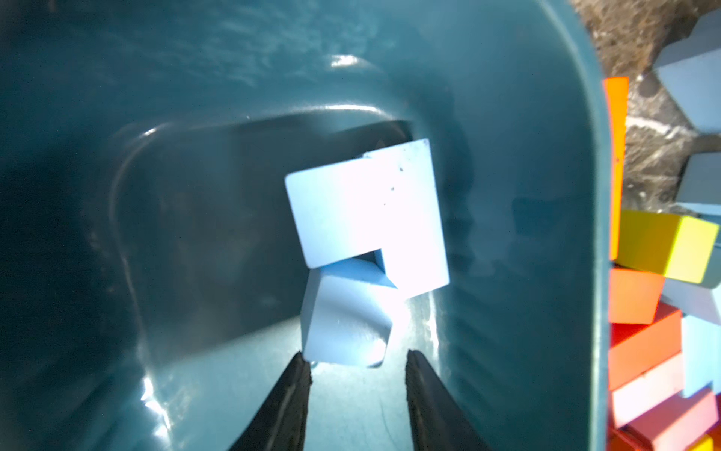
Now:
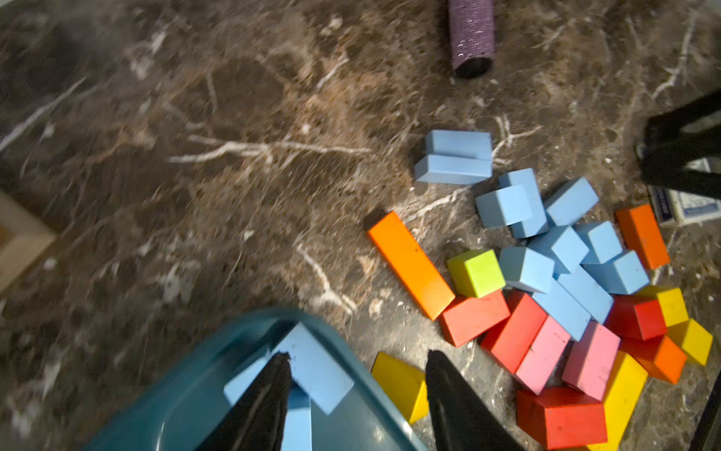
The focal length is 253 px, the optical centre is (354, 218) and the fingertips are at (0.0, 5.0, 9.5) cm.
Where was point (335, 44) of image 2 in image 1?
out of view
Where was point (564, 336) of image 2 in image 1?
[678, 384]
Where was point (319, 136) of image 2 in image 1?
out of view
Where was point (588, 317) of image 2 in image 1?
[708, 381]
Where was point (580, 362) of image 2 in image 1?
[667, 420]
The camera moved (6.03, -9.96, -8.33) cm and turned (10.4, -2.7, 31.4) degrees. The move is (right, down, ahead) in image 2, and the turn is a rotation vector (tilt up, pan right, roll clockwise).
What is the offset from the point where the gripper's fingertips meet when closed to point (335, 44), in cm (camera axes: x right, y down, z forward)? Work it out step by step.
In image 1: out of view, so can't triangulate
Depth ≈ 24.7 cm
Right of the camera ≈ -1.8 cm
Down from the camera ≈ -15.9 cm
From the fingertips = (right, down, depth) − fingertips = (-1.8, -15.9, 24.7) − (0.0, 5.0, 9.5) = (-1.8, -20.9, 15.2) cm
Between the fingers? no
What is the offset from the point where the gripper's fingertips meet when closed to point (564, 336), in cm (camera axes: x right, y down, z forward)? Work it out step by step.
In image 1: (678, 384)
Lens distortion: small
With the camera's turn undone = (678, 384) rotated by (-10.4, 2.7, -31.4) degrees = (798, 230)
Parallax in x = 798 − 564 = 234 px
Pixels from centre = 798 − 354 = 444 px
Depth = (focal length × move right − pixels from centre × move ahead) ÷ parallax = (253 × 6.03 − 444 × (-8.33)) ÷ 234 = (1525.59 − (-3698.52)) ÷ 234 = 5224.11 ÷ 234 = 22.3 cm
Right of the camera ≈ 18.6 cm
Down from the camera ≈ 9.8 cm
From the fingertips = (right, down, depth) − fingertips = (18.6, 9.8, 22.3) − (0.0, 5.0, 9.5) = (18.6, 4.8, 12.8) cm
Between the fingers? no
